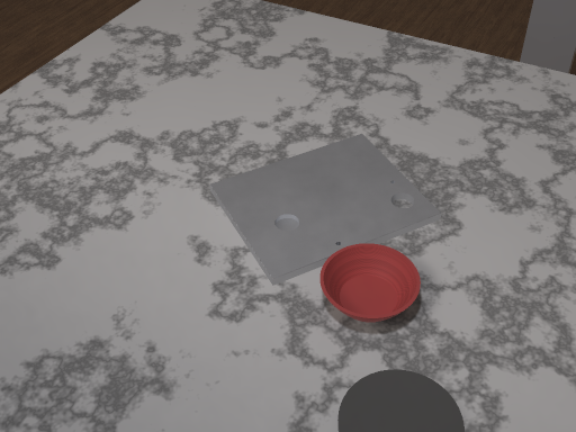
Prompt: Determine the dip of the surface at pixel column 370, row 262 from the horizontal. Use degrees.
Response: about 56°

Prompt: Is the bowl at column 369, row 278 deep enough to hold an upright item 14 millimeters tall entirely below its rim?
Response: yes

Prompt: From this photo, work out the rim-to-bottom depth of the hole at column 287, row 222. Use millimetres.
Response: about 5 millimeters

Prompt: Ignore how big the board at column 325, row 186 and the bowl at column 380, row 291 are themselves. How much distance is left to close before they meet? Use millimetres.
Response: about 18 millimeters

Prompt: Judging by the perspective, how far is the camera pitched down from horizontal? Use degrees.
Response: about 43°

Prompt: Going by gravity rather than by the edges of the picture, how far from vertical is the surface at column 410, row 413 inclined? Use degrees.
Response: about 90°

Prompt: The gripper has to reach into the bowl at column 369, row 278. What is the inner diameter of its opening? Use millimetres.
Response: about 76 millimeters

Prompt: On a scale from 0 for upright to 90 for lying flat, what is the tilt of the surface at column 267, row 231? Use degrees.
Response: about 90°

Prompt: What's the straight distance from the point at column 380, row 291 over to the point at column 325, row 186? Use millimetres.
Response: about 138 millimeters

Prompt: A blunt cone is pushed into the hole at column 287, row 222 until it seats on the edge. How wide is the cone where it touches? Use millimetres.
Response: about 23 millimeters

